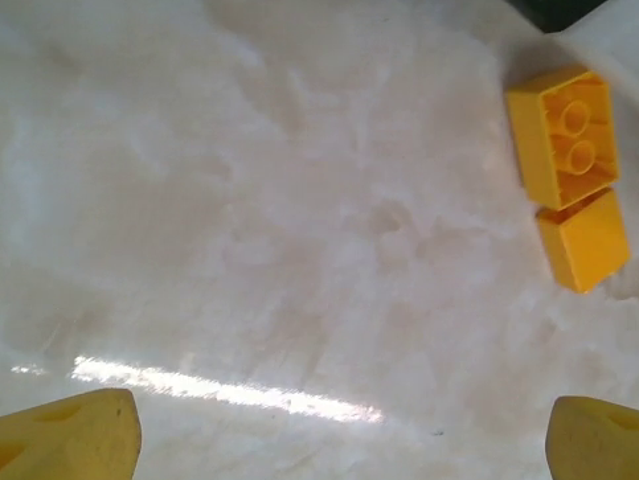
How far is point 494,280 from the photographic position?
0.229 meters

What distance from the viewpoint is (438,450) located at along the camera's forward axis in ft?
0.814

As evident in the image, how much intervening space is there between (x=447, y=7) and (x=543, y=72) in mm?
51

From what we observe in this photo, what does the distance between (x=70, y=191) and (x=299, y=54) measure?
86 millimetres

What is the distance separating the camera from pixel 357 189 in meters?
0.196

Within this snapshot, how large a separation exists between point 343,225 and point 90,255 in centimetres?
8.8

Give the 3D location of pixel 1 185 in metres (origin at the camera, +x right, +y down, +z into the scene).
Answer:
(-0.095, -0.016, 0.159)

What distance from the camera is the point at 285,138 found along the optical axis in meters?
0.181

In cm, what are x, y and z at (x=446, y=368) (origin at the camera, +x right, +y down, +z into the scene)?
(5.8, 5.8, 23.5)

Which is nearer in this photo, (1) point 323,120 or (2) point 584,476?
(2) point 584,476

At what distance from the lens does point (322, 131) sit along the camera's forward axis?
0.606ft

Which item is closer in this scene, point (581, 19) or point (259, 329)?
point (581, 19)

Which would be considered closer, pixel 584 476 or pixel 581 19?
pixel 584 476

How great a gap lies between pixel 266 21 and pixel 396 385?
15.6cm

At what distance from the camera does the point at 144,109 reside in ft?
0.541

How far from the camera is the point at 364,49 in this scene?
18.1 centimetres

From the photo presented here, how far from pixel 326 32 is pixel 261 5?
23mm

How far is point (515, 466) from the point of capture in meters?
0.269

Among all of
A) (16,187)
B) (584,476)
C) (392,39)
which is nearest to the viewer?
(584,476)

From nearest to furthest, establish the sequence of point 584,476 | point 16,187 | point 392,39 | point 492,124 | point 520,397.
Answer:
point 584,476 → point 16,187 → point 392,39 → point 492,124 → point 520,397

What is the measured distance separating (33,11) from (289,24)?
2.95 inches

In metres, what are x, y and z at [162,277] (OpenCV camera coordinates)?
(-0.054, 0.013, 0.182)

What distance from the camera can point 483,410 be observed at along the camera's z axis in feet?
0.820
